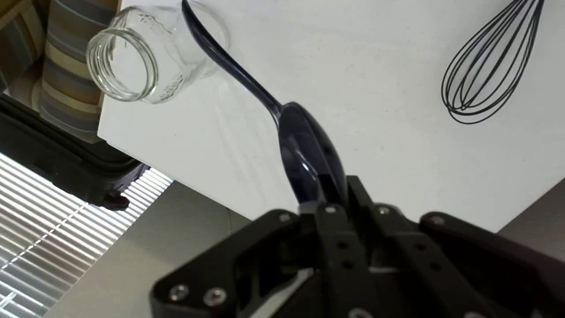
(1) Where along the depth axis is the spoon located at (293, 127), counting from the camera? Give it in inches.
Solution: Estimated at 6.7 in.
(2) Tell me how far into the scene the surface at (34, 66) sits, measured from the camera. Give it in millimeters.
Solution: Roughly 579 mm from the viewpoint.
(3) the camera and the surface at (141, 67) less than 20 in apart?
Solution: yes
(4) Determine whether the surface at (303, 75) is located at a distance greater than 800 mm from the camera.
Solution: no
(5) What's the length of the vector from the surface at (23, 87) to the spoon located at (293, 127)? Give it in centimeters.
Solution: Around 65.3 cm.
